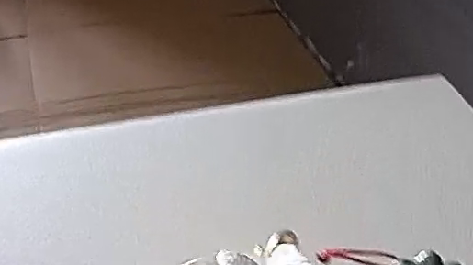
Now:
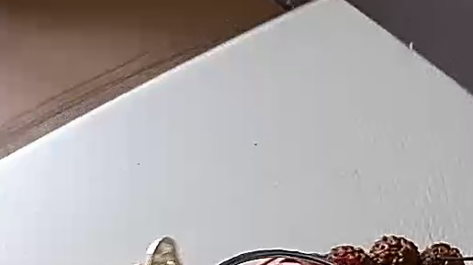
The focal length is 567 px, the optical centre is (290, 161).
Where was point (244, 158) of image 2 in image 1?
[356, 189]
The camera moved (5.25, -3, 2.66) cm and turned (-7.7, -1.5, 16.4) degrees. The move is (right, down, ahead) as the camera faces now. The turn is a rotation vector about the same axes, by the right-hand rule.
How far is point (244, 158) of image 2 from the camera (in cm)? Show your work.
Match in image 1: (356, 189)
Lens distortion: small
Corrected for the turn = (356, 189) rotated by (7.7, 1.5, -16.4) degrees = (366, 92)
Disparity in x = 366 - 244 = 122 px
Pixels from centre = 366 - 290 = 76 px
Depth = (focal length × move right - pixels from centre × move ahead) / disparity = (567 × 5.25 - 76 × 2.66) / 122 = (2976.75 - 202.16) / 122 = 2774.59 / 122 = 22.7 cm
